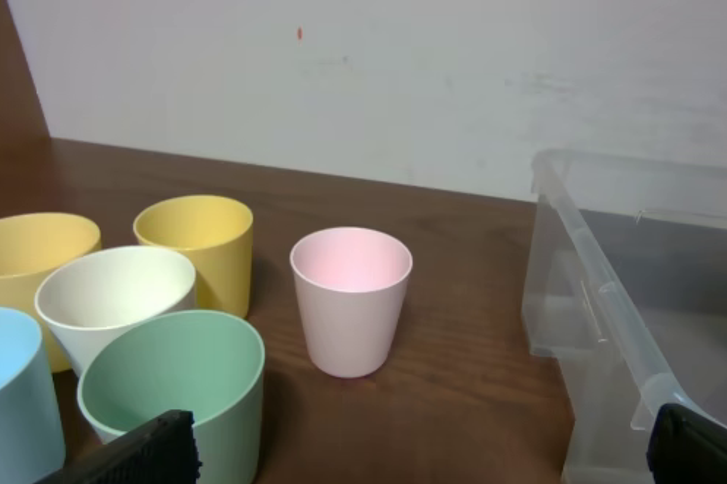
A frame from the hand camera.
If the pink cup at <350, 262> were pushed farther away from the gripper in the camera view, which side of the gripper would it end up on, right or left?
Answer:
left
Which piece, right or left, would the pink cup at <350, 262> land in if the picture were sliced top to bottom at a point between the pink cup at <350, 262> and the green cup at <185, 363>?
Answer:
right
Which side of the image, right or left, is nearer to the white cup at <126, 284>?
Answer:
left
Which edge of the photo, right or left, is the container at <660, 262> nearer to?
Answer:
right
